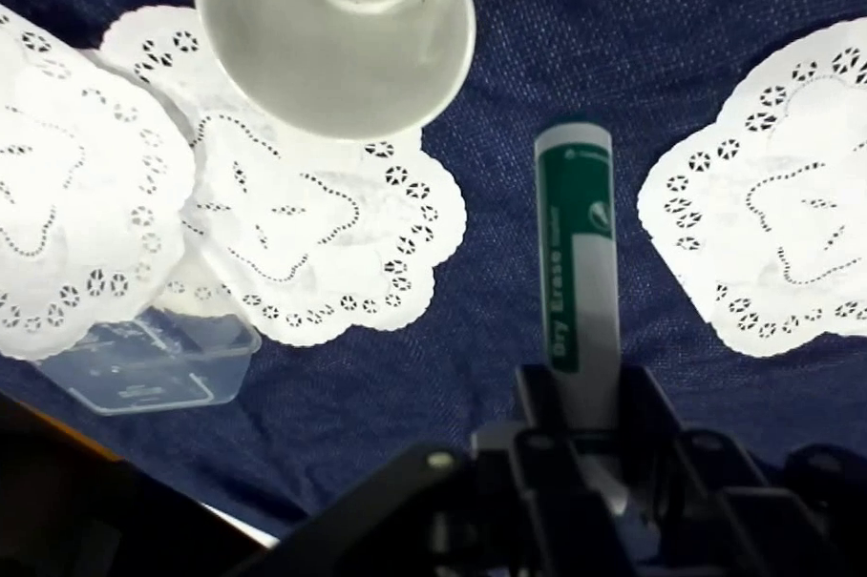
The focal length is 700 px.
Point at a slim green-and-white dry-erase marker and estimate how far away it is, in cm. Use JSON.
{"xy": [573, 146], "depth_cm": 17.0}
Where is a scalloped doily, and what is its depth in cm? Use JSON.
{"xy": [853, 203], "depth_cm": 40.3}
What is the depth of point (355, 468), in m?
0.692
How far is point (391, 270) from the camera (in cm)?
45.3
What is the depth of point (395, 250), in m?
0.438
